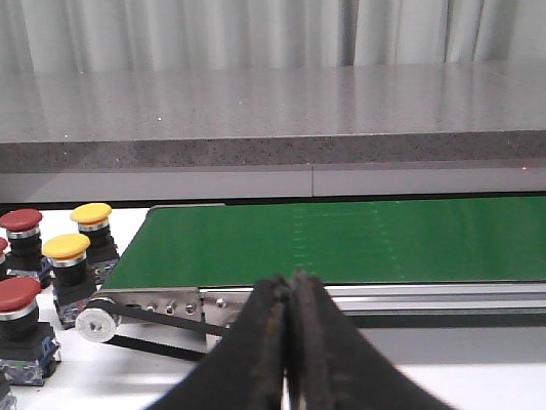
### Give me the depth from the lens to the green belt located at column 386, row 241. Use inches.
16.7 inches.

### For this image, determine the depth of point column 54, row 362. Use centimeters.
39.9 centimeters.

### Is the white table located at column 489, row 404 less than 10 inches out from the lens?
No.

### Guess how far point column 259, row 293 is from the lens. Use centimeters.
11.1 centimeters.

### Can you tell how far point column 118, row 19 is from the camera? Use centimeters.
114.4 centimeters.

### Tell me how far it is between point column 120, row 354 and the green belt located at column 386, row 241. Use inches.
9.4 inches.

